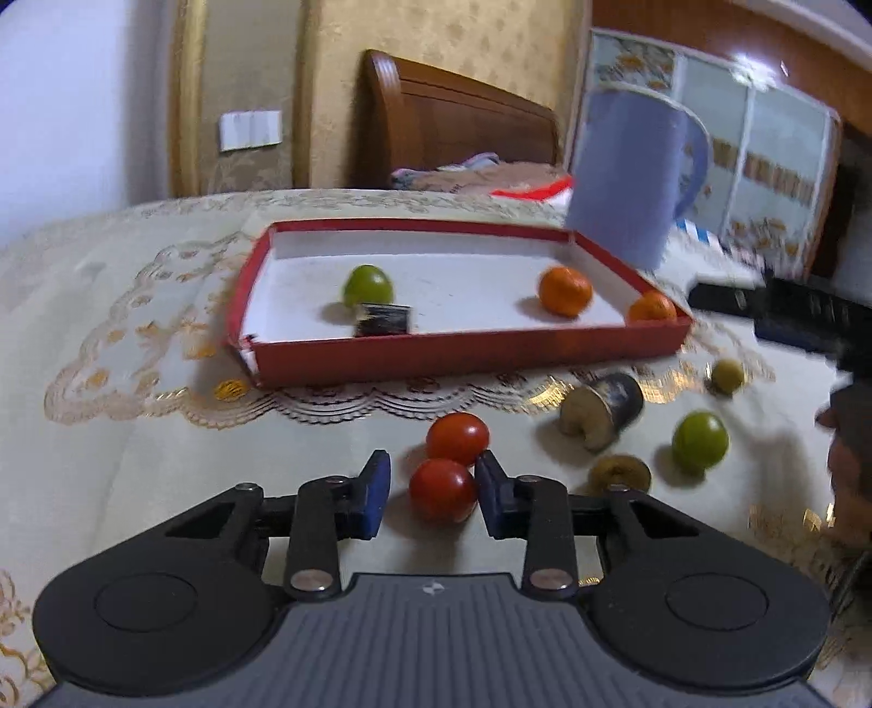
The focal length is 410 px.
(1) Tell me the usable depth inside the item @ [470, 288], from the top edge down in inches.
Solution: 1.2
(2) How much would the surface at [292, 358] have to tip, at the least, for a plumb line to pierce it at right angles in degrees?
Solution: 81
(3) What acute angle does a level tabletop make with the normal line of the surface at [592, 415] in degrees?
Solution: 1
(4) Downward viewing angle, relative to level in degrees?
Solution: 34
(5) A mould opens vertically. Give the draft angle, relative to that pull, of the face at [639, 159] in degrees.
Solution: 6
